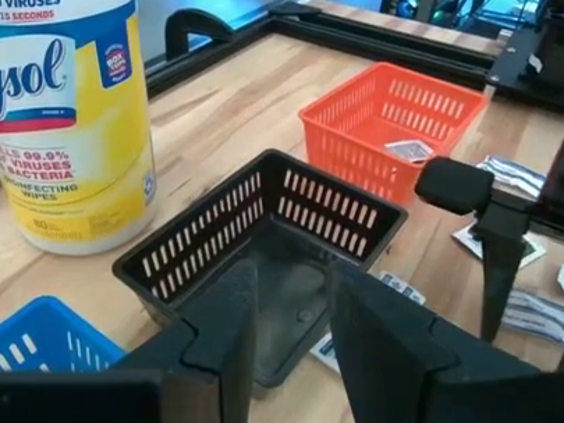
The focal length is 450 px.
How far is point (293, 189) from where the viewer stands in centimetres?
34.7

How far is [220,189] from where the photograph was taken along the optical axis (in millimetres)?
311

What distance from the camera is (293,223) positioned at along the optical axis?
36.0cm

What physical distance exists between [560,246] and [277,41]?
1.522ft

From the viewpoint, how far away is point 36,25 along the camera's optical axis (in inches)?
8.43

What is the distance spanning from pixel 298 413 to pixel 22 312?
15.8cm

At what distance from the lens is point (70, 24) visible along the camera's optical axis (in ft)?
0.726

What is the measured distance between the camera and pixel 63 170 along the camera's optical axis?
27.1 centimetres

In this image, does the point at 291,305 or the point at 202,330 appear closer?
the point at 202,330

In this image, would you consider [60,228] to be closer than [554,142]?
Yes

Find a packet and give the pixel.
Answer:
(405, 149)

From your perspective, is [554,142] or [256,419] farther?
[554,142]

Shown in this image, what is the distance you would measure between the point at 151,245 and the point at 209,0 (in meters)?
3.651

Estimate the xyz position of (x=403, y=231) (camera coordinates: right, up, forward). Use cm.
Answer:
(9.8, -1.6, 37.5)

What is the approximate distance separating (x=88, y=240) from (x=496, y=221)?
26.4 centimetres

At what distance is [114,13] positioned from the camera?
9.35 inches

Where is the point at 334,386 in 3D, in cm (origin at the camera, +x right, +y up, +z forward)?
(3.1, -10.3, 26.9)

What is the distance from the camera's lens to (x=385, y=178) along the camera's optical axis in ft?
1.210
